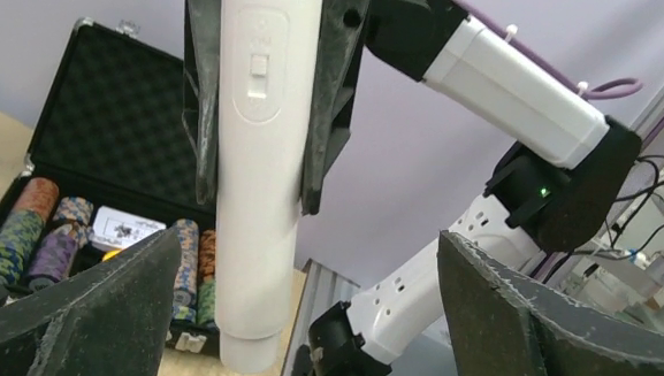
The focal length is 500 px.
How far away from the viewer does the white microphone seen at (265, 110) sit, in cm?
Around 16.2 cm.
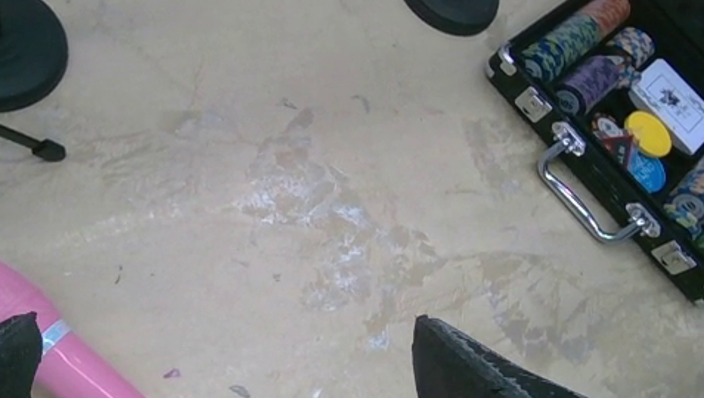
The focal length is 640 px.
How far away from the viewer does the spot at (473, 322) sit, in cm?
Around 51.4 cm.
